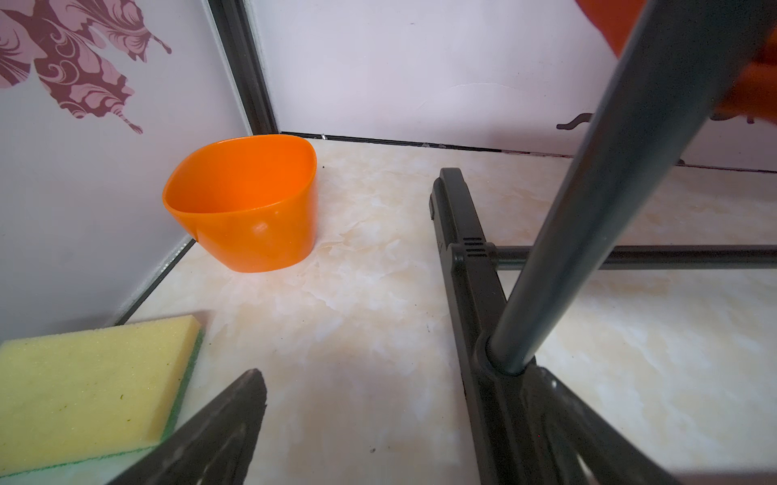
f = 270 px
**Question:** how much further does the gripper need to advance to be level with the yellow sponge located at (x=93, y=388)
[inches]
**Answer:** 1.6 inches.

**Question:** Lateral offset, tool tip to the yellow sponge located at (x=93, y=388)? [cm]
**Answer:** 17.2 centimeters left.

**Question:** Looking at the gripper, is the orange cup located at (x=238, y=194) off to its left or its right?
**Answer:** Left.

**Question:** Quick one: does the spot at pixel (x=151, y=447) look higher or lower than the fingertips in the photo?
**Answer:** Lower.

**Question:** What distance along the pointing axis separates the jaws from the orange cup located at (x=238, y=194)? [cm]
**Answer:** 20.2 centimeters.

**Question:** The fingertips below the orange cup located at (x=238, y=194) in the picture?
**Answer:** Yes.

